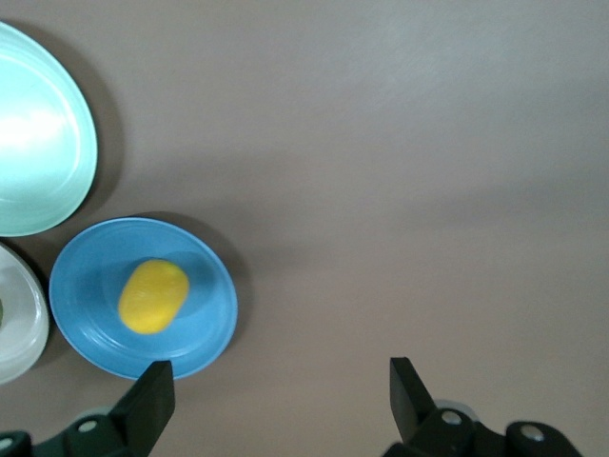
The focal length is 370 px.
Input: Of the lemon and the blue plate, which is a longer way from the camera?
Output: the blue plate
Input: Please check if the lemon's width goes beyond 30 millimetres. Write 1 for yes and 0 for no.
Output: 1
